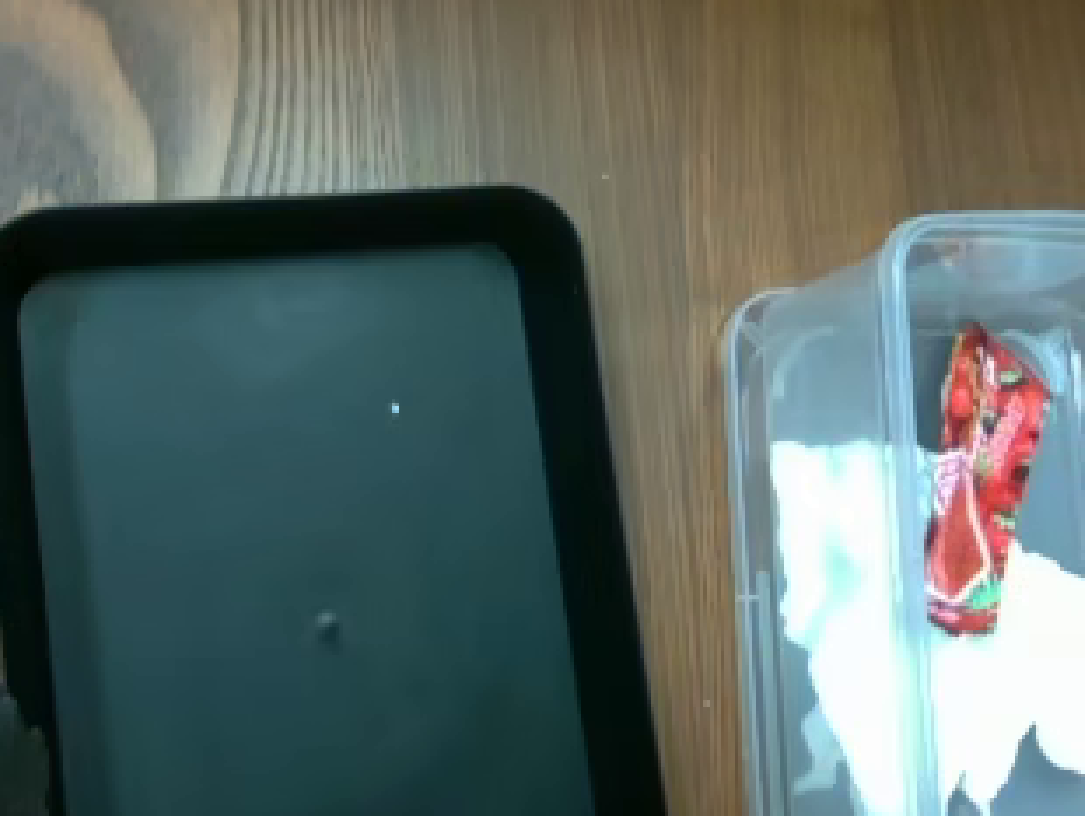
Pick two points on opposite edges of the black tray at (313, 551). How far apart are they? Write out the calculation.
Actual span ≈ 19.8 cm
Edges: (0, 624), (623, 558)
Apparent span = sqrt((623 - 0)^2 + (624 - 558)^2) = 626 px
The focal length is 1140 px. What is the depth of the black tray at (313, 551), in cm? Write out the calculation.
Depth = focal length * actual span / apparent span = 1140 * 19.8 / 626 = 36.1 cm
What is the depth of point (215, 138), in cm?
38.3
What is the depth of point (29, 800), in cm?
9.5
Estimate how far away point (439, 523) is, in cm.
39.1
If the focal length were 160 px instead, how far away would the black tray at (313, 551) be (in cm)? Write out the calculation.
Depth = focal length * actual span / apparent span = 160 * 19.8 / 626 = 5.1 cm
